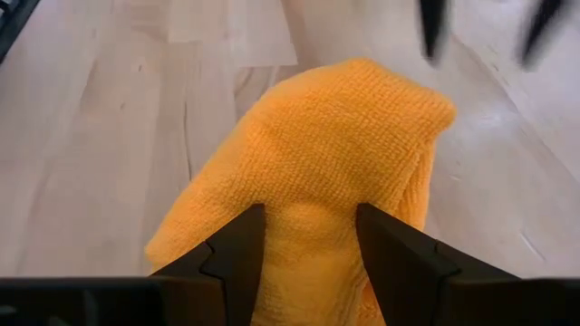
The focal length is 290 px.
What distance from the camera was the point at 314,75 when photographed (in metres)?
0.108

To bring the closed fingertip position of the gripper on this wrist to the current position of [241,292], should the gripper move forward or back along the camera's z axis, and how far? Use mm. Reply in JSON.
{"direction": "back", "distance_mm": 38}

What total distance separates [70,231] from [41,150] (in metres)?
0.055

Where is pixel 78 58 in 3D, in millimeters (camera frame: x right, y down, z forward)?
(-142, -72, 198)

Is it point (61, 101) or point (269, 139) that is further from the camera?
point (61, 101)

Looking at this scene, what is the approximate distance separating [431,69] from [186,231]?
20.0cm

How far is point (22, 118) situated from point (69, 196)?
0.067 m

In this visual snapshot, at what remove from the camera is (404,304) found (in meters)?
0.074

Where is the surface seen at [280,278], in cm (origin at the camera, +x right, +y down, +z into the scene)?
(-0.3, 4.2, 10.8)

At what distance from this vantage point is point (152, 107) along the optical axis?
0.578 feet

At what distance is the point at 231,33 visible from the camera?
223 millimetres

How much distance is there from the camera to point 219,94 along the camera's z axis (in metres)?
0.185

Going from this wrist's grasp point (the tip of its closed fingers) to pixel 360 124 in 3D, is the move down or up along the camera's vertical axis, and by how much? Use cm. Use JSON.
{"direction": "up", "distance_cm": 3.2}

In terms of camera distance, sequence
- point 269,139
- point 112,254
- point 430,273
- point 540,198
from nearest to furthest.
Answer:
1. point 430,273
2. point 269,139
3. point 112,254
4. point 540,198

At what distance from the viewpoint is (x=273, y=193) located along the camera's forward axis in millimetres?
105

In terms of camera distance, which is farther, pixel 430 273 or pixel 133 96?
pixel 133 96

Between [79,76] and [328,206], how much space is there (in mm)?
185

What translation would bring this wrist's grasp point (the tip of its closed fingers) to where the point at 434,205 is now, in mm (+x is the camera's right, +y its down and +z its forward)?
(63, 2, 40)

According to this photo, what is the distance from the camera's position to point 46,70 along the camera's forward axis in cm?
19.0

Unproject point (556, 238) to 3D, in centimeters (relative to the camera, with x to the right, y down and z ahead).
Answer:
(13.0, 3.6, 14.2)

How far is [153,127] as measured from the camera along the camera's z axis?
0.168m

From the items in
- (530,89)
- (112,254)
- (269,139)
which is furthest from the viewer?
(530,89)

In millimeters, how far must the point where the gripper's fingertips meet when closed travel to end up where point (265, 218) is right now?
19

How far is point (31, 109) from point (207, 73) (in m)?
0.103

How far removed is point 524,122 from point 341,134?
0.158 metres

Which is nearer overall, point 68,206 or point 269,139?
point 269,139

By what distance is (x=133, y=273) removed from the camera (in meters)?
0.122
